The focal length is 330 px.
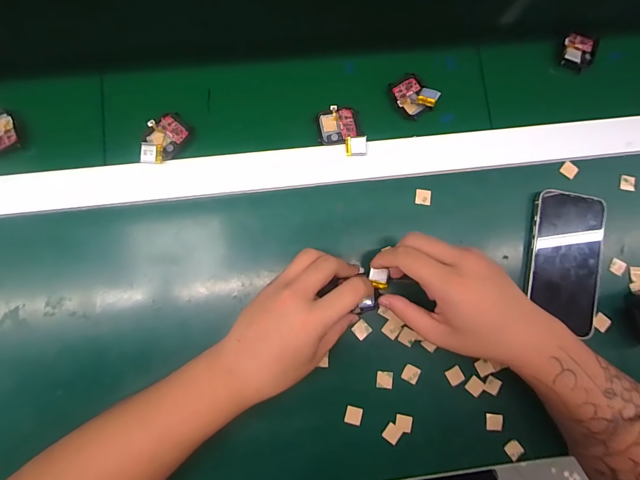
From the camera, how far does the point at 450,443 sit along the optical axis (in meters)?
0.326

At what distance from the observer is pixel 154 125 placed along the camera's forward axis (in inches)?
13.17

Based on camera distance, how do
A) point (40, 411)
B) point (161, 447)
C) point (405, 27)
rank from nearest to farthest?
1. point (161, 447)
2. point (40, 411)
3. point (405, 27)

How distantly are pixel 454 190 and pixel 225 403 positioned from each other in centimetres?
29.4

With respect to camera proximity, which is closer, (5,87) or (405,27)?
(5,87)

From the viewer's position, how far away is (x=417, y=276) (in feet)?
0.873

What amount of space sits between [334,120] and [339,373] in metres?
0.259

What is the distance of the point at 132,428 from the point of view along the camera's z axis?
0.836ft

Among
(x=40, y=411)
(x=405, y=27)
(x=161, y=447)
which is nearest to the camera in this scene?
(x=161, y=447)

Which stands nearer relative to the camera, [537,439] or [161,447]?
[161,447]

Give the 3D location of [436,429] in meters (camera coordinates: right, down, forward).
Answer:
(0.115, 0.187, 0.326)

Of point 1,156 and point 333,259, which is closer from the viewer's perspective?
point 333,259

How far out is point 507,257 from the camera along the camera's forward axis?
342 mm

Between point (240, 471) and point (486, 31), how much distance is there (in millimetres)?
1018

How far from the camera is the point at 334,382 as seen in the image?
1.066 feet

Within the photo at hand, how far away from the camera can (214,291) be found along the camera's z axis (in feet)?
1.072

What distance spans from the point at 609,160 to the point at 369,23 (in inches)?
33.37

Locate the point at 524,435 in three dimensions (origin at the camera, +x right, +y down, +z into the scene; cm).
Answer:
(20.3, 19.5, 33.0)

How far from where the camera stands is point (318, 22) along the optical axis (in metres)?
1.006

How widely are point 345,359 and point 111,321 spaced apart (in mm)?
231

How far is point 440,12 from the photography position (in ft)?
2.861

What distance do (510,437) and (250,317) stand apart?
286 mm

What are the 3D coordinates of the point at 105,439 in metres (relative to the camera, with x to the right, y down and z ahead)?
(-0.164, 0.152, 0.252)
